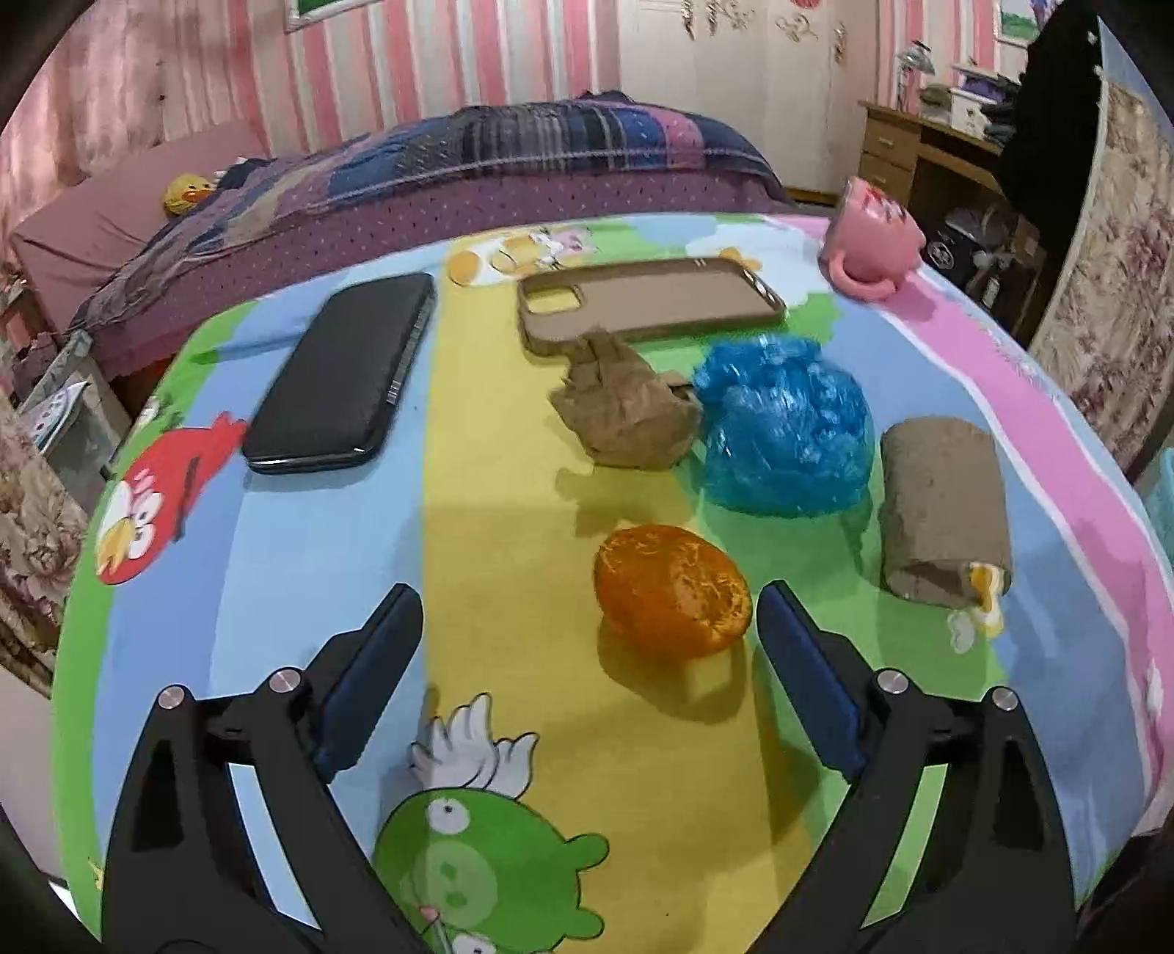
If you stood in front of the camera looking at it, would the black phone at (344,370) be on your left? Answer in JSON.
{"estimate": "no"}
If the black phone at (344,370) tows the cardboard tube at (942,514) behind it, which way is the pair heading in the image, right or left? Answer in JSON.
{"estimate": "left"}
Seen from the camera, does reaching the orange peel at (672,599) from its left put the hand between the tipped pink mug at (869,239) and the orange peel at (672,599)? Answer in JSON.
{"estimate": "no"}
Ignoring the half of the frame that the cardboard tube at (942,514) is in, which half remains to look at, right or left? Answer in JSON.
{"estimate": "left"}
